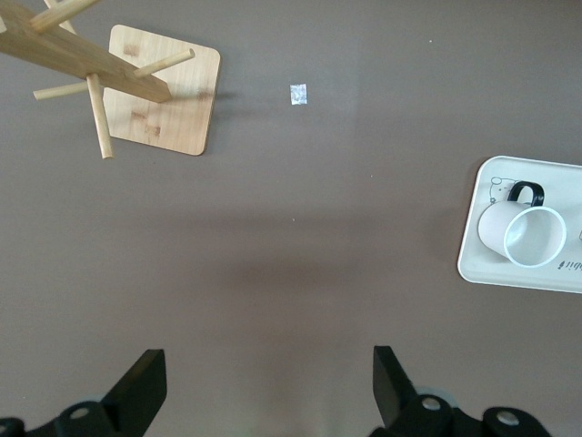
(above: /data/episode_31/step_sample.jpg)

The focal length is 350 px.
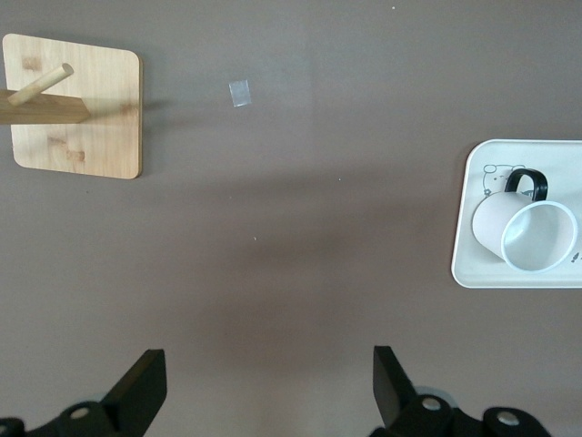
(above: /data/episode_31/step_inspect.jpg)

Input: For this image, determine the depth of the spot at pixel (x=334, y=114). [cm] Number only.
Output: 45.9
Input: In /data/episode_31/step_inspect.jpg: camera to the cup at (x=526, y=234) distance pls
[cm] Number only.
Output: 51.0
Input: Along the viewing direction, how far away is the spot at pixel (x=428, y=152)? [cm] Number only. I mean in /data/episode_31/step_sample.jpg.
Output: 56.5
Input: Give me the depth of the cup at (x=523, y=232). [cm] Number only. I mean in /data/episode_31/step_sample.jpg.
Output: 60.1
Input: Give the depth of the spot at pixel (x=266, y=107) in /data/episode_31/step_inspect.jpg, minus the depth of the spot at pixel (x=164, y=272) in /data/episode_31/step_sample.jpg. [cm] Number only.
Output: -13.9
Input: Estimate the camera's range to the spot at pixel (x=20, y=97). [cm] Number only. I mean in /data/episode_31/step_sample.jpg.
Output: 52.6
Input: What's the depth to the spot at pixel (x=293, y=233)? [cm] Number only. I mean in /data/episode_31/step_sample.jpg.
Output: 58.7
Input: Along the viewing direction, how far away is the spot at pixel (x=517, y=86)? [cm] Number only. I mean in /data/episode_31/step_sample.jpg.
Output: 54.7
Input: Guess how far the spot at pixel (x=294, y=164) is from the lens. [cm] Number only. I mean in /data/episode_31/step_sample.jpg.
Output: 56.2
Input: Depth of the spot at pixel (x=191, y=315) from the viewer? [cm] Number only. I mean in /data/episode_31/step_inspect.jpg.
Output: 53.7
